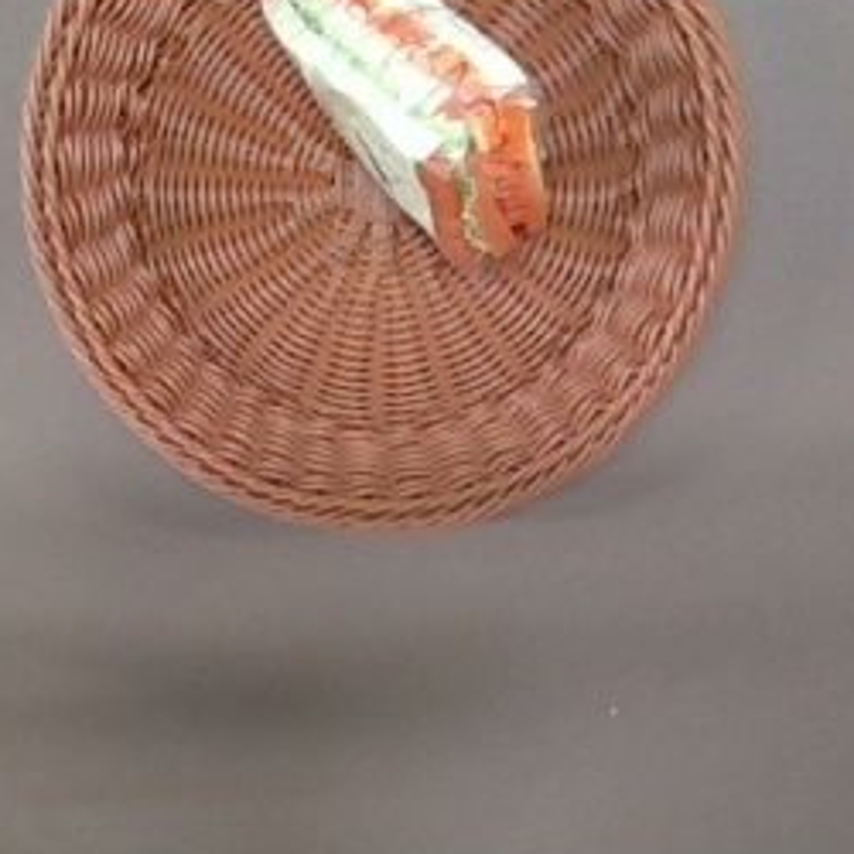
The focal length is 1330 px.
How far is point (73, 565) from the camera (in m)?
0.654
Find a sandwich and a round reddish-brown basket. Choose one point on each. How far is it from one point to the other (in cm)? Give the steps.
Sandwich: pixel (411, 87), depth ≈ 46.5 cm
Round reddish-brown basket: pixel (247, 315), depth ≈ 59.8 cm
Gap in the image plane ≈ 8.8 cm
Depth gap = 59.8 − 46.5 = 13.3 cm
Total distance = √(gap in the image plane² + depth gap²) = √(8.8² + 13.3²) = 15.9 cm
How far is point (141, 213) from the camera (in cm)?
58.9
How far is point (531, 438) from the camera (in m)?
0.580
